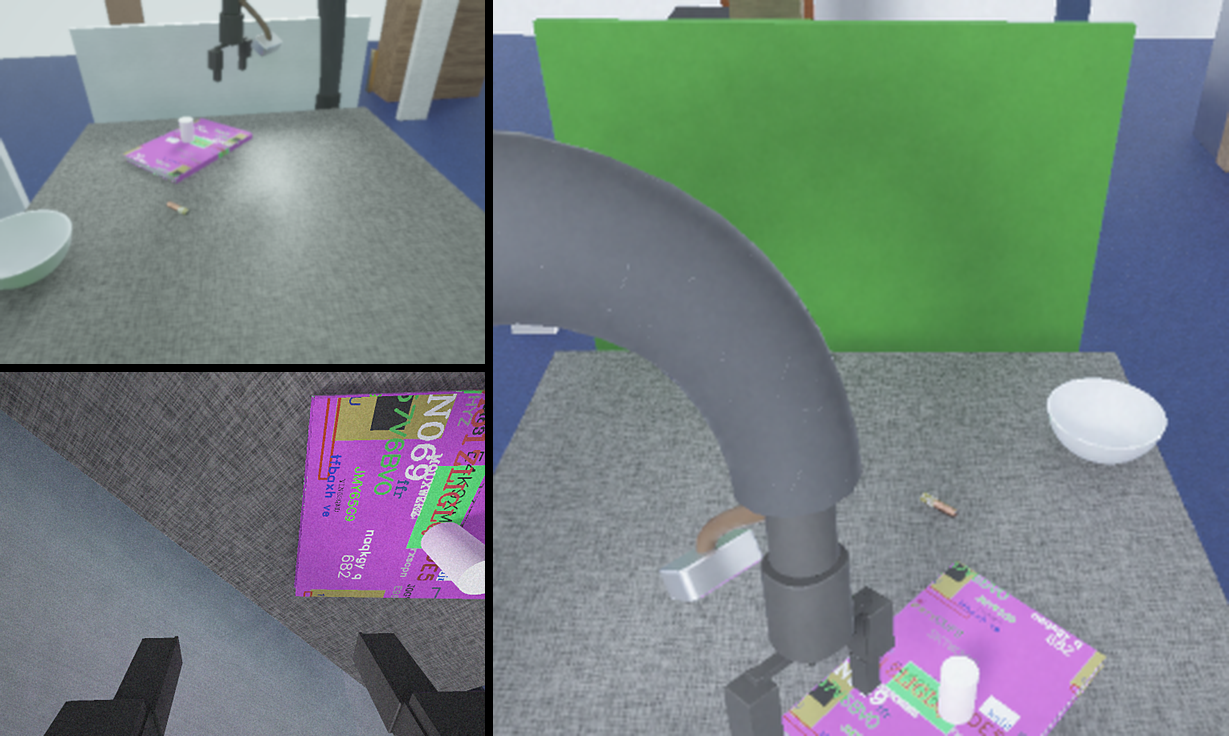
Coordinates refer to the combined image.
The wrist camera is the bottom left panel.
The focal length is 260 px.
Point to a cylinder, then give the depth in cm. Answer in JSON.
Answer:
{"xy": [464, 559], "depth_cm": 16.6}

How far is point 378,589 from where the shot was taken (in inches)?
9.44

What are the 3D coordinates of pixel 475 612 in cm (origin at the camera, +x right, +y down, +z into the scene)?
(24.7, 6.2, 26.5)

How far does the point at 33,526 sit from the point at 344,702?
0.52 metres

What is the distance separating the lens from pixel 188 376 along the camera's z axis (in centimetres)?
16.8

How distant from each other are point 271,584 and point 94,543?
19.3 centimetres

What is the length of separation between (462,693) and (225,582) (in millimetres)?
344

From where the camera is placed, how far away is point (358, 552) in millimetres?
219

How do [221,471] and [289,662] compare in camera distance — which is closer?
[221,471]

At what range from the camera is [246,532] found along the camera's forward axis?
231mm

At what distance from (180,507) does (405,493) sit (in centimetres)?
17.8

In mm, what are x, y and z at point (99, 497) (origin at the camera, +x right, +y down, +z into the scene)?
(-177, -70, 320)

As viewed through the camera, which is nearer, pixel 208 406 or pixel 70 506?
pixel 208 406

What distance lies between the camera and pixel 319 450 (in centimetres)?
17.5

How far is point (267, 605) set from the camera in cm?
28.1

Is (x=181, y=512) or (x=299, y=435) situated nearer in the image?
(x=299, y=435)

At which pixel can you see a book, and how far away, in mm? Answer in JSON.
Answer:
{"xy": [399, 490], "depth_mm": 186}

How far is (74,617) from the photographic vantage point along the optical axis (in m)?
0.22

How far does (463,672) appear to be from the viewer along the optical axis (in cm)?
32.5
